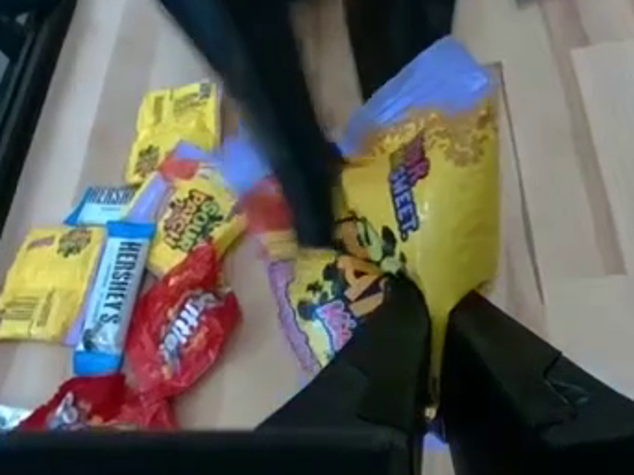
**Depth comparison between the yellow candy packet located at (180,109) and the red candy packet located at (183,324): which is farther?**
the yellow candy packet

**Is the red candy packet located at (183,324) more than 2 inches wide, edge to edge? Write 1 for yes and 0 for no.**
1

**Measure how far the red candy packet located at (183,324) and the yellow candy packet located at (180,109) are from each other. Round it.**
6 inches

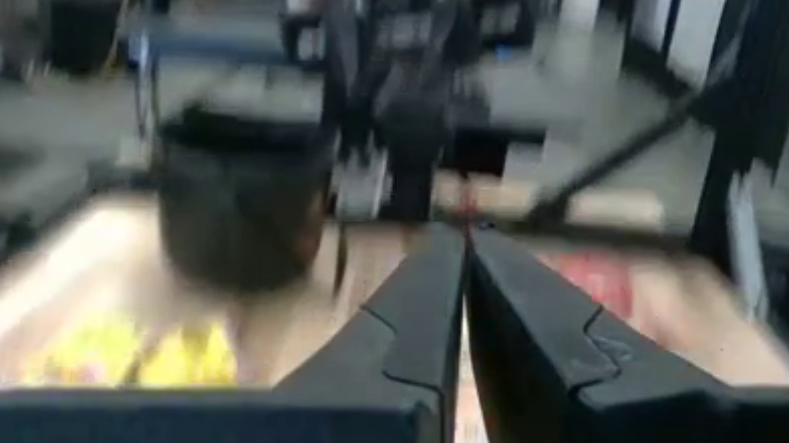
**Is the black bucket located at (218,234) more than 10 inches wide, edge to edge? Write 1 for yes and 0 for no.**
0

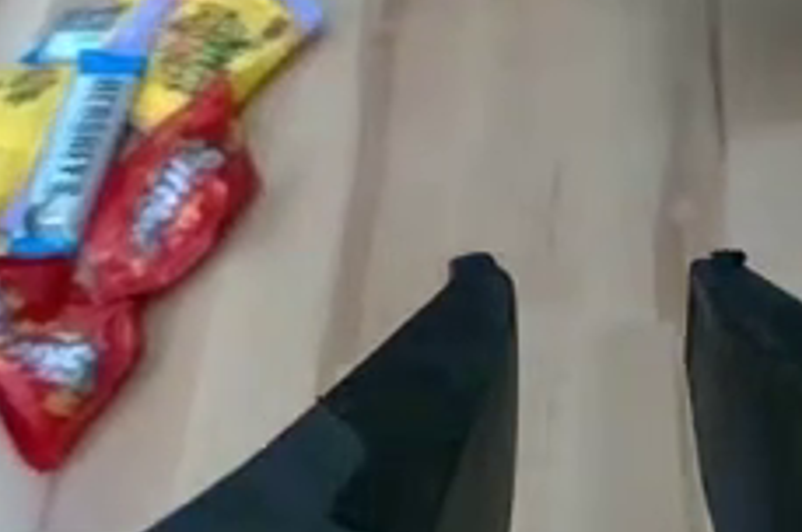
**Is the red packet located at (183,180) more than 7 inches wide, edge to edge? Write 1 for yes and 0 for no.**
0

